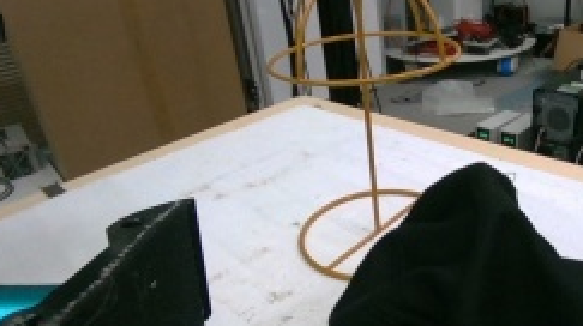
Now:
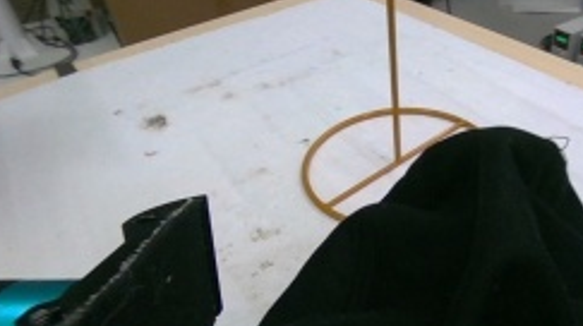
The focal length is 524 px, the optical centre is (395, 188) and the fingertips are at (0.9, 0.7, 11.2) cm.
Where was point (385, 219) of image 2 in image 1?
[408, 231]
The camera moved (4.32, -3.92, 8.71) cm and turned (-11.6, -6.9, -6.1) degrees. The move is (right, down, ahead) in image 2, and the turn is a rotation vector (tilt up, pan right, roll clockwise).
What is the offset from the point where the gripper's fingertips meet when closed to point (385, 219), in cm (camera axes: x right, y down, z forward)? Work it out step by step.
Match in image 1: (408, 231)
Lens distortion: small
Corrected for the turn = (408, 231) rotated by (11.6, 6.9, 6.1) degrees = (473, 129)
Shift in y = 129 - 219 = -90 px
Pixels from centre = 129 - 188 = -59 px
Depth = (focal length * move down - pixels from centre * move ahead) / shift = (524 * (-3.92) - (-59) * 8.71) / (-90) = (-2054.08 - (-513.89)) / (-90) = -1540.19 / (-90) = 17.1 cm
Right of the camera = (x - centre x) * depth / focal length = (385 - 395) * 17.1 / 524 = -0.3 cm
Down from the camera = (y - centre y) * depth / focal length = (219 - 188) * 17.1 / 524 = 1.0 cm
Offset = (right, down, depth) - fingertips = (-0.3, 1.0, 17.1) - (0.9, 0.7, 11.2) = (-1.2, 0.3, 5.9) cm
Would closing now pinch that exact spot? no
